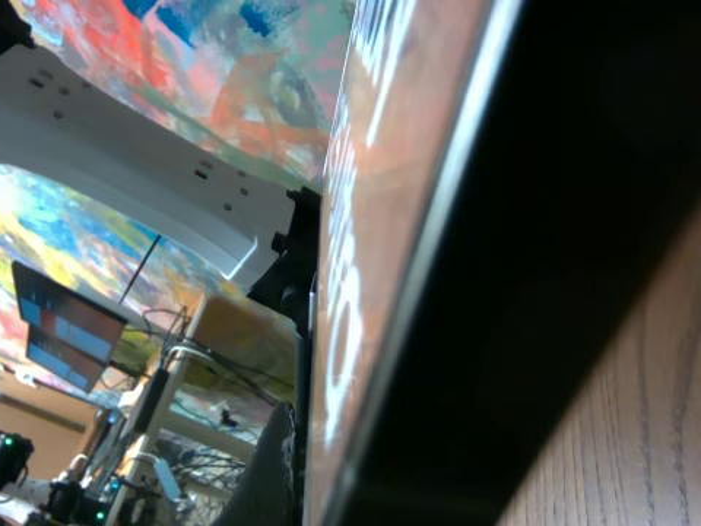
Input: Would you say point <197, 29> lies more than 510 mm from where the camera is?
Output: Yes
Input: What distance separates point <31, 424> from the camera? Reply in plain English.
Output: It's 2737 mm away.
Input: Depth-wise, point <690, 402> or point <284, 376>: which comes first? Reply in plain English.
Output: Going with point <690, 402>.
